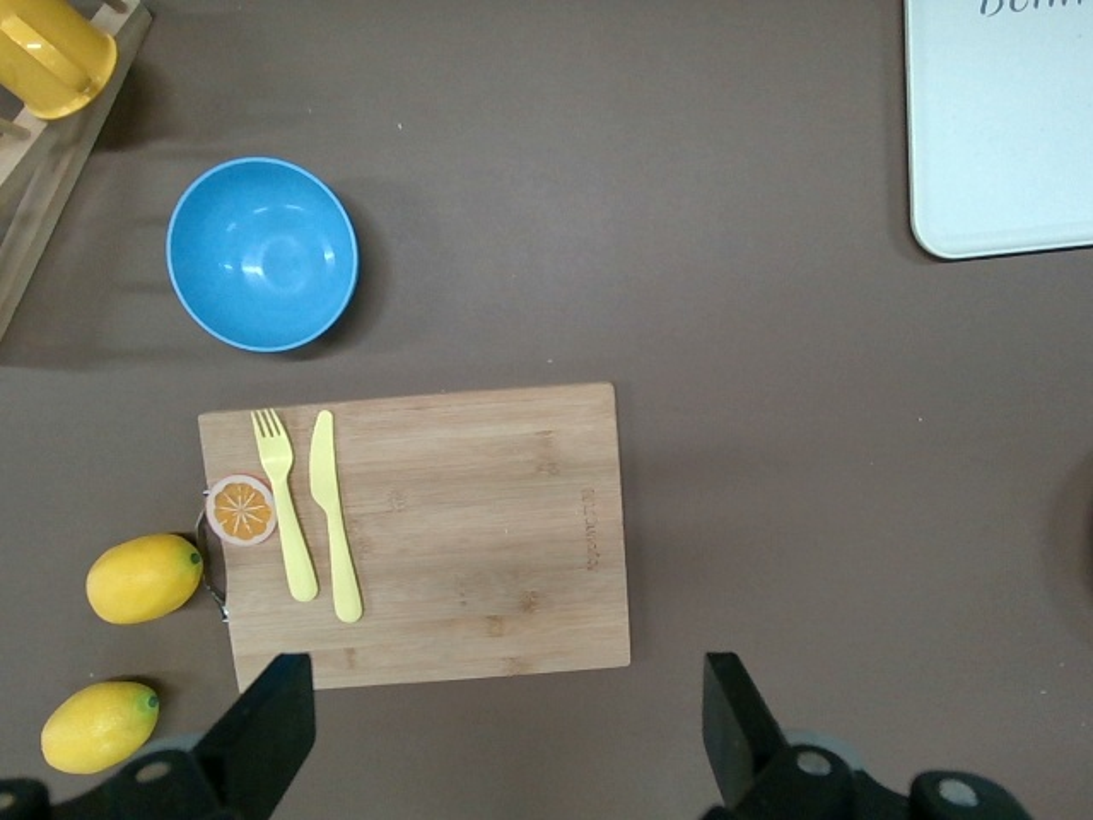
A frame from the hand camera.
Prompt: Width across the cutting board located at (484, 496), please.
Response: 32.4 cm

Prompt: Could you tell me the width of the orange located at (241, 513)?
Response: 5.5 cm

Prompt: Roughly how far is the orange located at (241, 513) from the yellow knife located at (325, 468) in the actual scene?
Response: 7.7 cm

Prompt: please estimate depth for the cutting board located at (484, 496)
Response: 53.0 cm

